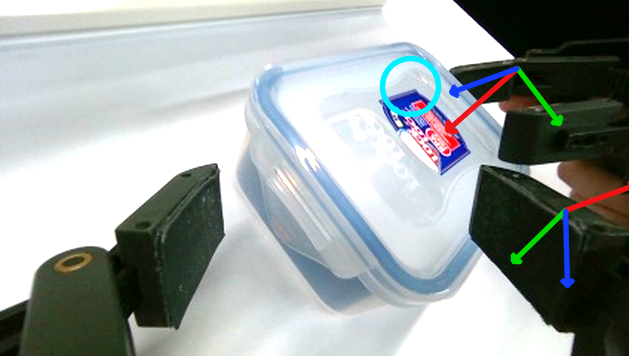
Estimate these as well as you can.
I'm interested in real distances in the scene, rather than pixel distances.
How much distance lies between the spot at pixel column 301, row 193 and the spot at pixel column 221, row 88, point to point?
9.8 cm

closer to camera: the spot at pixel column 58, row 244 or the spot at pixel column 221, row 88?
the spot at pixel column 58, row 244

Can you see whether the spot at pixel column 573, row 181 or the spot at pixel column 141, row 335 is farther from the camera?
the spot at pixel column 573, row 181

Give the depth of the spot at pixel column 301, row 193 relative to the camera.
9.4 cm

